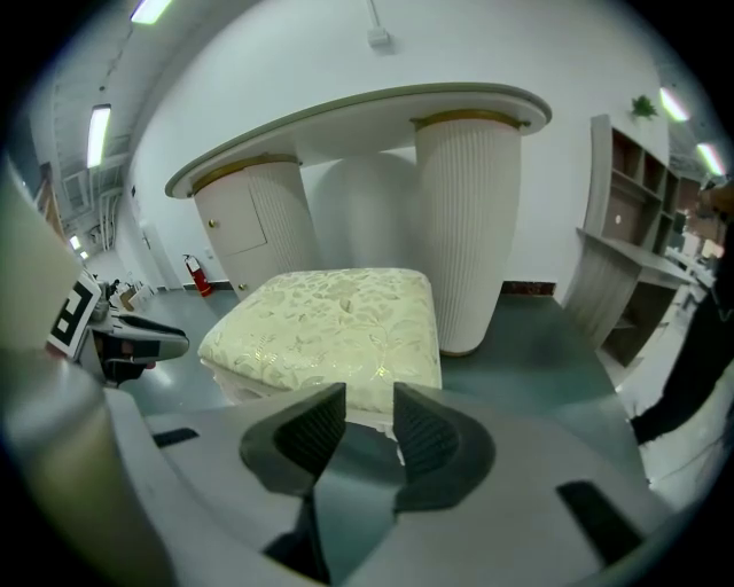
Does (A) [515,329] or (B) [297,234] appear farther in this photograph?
(A) [515,329]

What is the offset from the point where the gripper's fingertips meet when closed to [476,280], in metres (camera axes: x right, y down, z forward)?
(0.289, -0.094, 0.300)

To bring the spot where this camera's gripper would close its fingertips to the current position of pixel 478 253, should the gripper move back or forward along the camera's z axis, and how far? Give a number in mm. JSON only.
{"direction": "forward", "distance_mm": 264}

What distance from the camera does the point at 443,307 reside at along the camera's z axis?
0.489 metres

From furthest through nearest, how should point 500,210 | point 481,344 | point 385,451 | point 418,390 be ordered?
point 481,344 → point 385,451 → point 500,210 → point 418,390

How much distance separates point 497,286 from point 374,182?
26.07 inches

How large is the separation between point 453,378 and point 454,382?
0.013 m

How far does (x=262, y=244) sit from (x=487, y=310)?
0.711 m

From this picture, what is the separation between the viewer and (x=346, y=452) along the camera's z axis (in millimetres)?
401

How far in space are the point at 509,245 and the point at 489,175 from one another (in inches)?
7.29

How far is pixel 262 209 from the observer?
418 mm

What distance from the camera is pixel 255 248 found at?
1.494 feet

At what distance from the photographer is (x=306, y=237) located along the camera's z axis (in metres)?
0.576

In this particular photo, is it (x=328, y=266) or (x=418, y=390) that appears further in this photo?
(x=328, y=266)

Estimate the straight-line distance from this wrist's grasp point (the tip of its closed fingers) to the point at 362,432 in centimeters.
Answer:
49.5

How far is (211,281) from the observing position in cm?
144.0

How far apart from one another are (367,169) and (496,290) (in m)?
0.717

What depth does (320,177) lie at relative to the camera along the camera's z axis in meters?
0.744

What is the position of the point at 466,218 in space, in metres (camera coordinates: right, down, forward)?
(0.220, -0.175, 0.340)

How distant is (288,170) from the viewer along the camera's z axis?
44.0 cm

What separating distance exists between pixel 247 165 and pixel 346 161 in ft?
1.615

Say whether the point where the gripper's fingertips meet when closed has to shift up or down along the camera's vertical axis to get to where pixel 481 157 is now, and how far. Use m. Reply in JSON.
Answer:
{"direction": "up", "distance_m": 0.332}

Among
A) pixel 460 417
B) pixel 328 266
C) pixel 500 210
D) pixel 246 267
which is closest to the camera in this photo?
pixel 460 417

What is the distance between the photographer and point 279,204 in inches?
17.61

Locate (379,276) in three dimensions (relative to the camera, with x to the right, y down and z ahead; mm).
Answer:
(18, -32, 286)

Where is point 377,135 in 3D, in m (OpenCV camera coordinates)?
(0.030, -0.483, 0.411)

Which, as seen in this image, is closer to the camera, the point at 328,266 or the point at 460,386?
the point at 460,386
